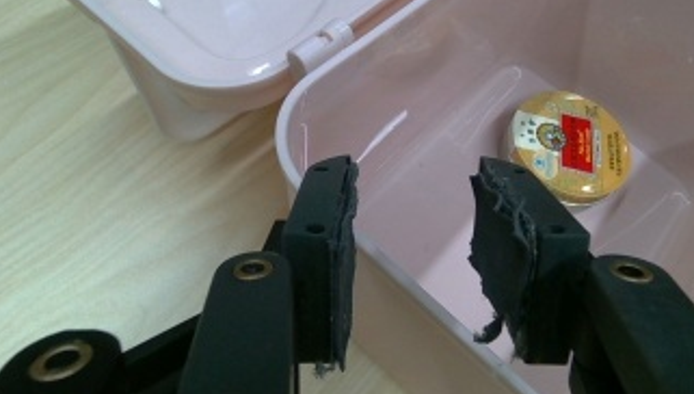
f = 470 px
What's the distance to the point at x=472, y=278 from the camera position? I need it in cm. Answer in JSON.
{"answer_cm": 24.1}
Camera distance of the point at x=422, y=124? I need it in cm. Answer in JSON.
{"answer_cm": 26.7}
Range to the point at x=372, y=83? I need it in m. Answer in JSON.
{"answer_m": 0.167}
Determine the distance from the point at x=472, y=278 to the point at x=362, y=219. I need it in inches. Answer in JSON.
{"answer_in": 2.5}
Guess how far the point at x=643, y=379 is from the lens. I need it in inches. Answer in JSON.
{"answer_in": 2.1}
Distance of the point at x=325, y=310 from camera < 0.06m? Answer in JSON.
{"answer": false}
